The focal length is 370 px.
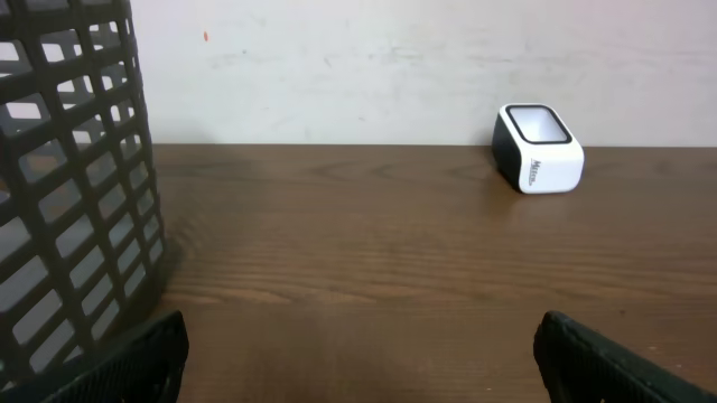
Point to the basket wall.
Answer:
[67, 168]

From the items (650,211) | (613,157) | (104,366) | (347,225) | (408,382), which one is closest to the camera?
(104,366)

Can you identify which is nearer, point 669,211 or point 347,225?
point 347,225

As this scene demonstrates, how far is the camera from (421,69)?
56.1 cm

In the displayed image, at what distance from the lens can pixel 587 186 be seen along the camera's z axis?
1.668 ft

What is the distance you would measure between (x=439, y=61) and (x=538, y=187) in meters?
0.239

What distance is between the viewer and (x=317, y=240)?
39.9cm

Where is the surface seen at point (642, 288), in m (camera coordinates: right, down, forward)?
(0.266, 0.082, 0.340)

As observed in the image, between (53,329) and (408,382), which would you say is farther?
(408,382)

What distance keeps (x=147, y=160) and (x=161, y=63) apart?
0.359 meters

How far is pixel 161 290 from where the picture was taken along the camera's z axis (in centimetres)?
33.2

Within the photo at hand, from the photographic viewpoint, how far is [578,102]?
59.1 centimetres

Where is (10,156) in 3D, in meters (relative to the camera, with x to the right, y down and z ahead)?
(-0.146, -0.019, 0.150)

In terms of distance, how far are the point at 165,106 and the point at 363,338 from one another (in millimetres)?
503

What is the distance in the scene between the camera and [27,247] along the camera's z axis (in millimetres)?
161

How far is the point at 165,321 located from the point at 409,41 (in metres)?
0.539

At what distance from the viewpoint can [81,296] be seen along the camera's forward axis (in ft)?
0.662

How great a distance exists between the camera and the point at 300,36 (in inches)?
20.97
